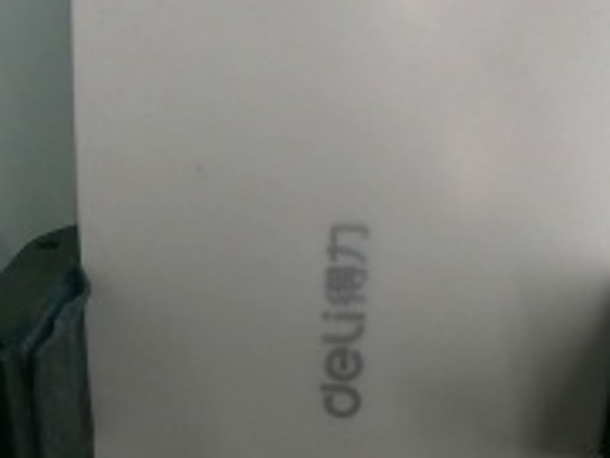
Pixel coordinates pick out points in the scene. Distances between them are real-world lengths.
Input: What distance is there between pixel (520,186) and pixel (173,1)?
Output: 4.4 centimeters
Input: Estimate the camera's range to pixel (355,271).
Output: 8.6 centimeters
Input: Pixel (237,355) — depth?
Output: 8.9 centimeters
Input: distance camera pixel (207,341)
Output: 8.8 centimeters
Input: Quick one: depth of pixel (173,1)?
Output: 8.1 centimeters
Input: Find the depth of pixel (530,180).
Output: 8.5 centimeters
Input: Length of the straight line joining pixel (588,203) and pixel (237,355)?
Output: 4.5 centimeters
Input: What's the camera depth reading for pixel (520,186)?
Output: 8.5 centimeters
